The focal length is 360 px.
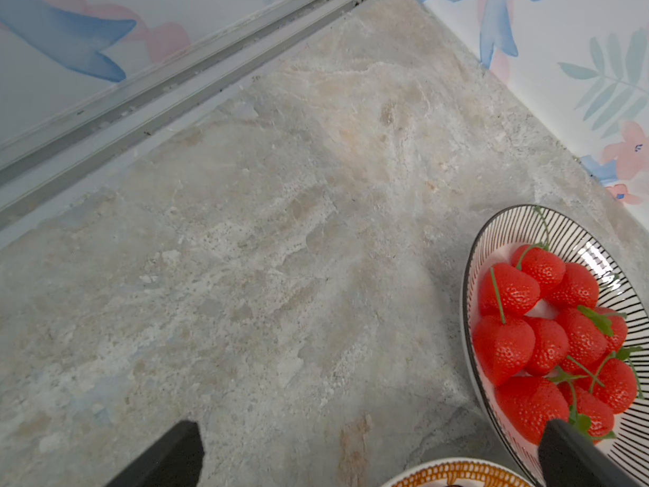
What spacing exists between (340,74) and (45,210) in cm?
22.1

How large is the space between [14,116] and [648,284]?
56.6 centimetres

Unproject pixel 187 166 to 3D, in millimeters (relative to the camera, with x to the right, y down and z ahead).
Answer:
(-82, -45, 232)

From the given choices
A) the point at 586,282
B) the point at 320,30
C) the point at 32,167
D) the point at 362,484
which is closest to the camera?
the point at 362,484

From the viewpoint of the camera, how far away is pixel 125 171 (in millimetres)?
221

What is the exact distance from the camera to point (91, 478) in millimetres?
168

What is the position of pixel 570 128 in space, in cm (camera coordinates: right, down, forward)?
(30.8, -13.5, 40.1)

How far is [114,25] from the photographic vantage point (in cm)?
25.1

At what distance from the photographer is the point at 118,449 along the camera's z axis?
174mm

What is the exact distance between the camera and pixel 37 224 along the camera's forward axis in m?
0.199

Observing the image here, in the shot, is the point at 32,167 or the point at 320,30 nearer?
the point at 32,167

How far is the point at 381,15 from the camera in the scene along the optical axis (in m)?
0.353

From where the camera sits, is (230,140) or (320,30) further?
(320,30)

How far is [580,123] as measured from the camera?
392 millimetres

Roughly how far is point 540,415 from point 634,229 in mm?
322

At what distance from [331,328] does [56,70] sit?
0.738 feet

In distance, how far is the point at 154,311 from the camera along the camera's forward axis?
0.651ft

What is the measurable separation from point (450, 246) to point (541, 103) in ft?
0.883

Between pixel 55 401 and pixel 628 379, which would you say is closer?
pixel 55 401

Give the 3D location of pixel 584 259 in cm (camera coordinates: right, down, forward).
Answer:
(22.2, 1.3, 27.6)

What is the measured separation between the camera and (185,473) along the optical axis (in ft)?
0.305

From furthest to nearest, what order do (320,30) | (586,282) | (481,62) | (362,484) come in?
(481,62)
(320,30)
(586,282)
(362,484)

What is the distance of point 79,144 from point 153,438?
0.543 feet
